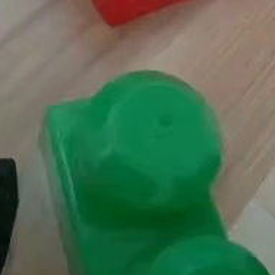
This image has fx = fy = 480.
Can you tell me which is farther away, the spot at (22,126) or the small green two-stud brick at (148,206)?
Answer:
the spot at (22,126)
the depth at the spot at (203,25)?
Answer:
approx. 5 inches
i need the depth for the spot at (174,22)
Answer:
approx. 5 inches
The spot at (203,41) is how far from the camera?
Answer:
approx. 5 inches
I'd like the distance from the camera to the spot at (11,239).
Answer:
approx. 4 inches
